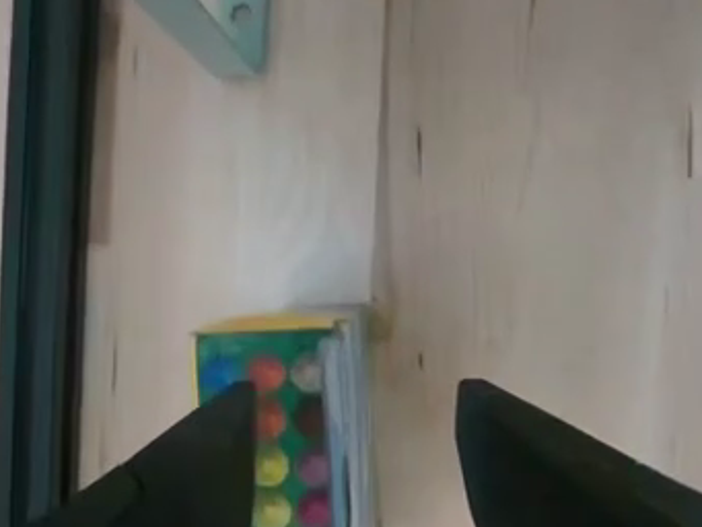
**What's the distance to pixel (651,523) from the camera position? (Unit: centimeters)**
roughly 6.2 cm

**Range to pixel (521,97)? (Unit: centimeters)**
roughly 20.7 cm

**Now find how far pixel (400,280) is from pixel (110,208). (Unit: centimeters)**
roughly 9.6 cm

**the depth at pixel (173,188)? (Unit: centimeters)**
roughly 21.0 cm

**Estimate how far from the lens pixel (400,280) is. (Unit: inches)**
roughly 8.1 in

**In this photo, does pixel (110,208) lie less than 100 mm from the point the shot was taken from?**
no

